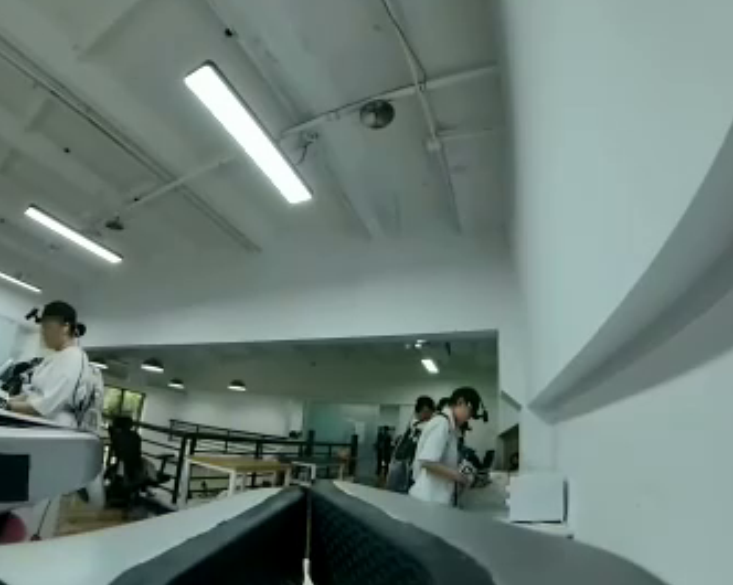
point <577, 458> depth (from camera) ... 5 ft
point <305, 294> distance from lens ... 11 ft
depth at point <36, 190> ... 10 ft
camera-to-point <206, 318> distance ... 13 ft
sensor-to-point <347, 149> distance ... 8 ft
